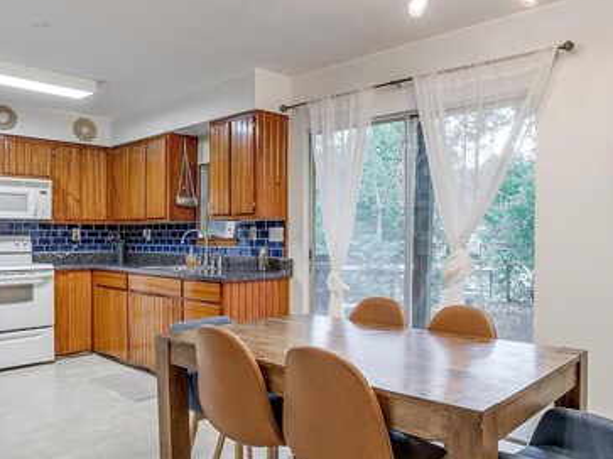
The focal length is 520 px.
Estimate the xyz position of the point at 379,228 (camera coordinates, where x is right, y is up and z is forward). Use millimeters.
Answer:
(543, 5, 3833)

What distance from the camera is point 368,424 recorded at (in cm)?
149

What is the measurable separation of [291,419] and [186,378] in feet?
2.88

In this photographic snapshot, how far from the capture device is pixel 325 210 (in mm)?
3978

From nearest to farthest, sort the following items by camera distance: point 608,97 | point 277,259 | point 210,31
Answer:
point 608,97, point 210,31, point 277,259

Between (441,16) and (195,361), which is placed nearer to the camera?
(195,361)

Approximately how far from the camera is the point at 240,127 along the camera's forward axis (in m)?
4.35

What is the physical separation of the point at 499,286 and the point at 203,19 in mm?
2437

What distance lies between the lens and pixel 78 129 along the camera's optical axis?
5.74 metres

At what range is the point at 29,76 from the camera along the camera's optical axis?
13.8 ft

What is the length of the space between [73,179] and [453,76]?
164 inches

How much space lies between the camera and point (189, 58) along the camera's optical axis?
3922mm

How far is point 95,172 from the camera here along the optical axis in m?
5.86

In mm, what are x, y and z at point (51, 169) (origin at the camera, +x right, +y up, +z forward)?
(-2585, 608, 5517)

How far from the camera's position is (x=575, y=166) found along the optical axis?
2.80 meters

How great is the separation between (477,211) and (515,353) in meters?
1.31

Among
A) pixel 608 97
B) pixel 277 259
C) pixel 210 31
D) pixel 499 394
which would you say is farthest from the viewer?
pixel 277 259

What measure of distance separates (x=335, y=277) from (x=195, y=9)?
2.00 m

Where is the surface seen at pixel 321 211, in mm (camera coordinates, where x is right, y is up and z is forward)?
(131, 139, 4171)

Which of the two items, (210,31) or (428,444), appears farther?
(210,31)

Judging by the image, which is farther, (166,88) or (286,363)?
(166,88)

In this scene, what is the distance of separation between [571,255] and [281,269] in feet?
7.52

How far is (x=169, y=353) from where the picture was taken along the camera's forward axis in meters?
2.33
